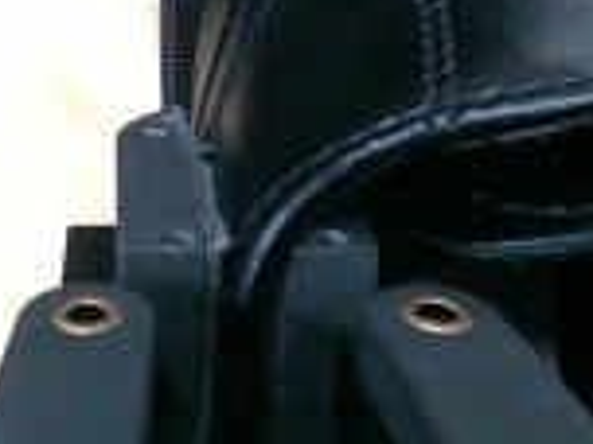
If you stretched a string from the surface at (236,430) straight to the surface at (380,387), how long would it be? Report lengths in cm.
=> It comes to 1.8 cm.
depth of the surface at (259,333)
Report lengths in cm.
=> Roughly 8.6 cm.
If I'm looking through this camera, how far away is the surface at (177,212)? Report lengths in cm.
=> 8.7 cm or so.
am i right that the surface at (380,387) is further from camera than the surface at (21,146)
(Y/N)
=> N
